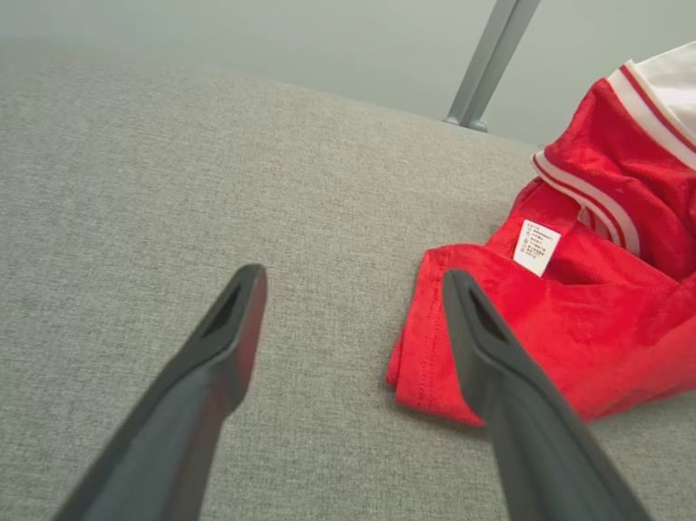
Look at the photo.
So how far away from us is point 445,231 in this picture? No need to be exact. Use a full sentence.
The estimated depth of point 445,231 from the camera is 327 mm.
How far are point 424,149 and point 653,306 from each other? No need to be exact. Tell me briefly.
From point 424,149 to point 653,306 it is 226 mm.
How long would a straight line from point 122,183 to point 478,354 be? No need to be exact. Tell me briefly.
Point 122,183 and point 478,354 are 270 mm apart.
